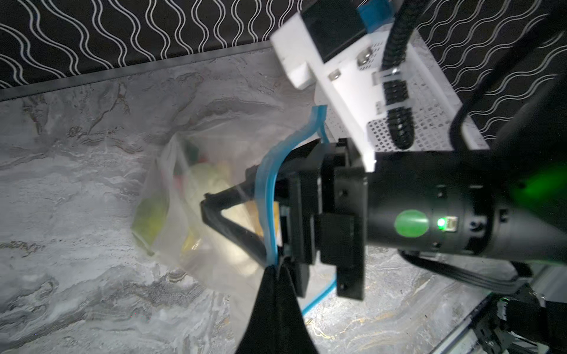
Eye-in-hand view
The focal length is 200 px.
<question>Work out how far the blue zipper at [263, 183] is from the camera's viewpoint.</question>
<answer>0.100 meters</answer>
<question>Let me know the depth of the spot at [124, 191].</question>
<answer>0.344 meters</answer>
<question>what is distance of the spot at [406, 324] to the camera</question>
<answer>0.391 meters</answer>
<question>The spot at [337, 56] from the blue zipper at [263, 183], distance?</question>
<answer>0.073 meters</answer>
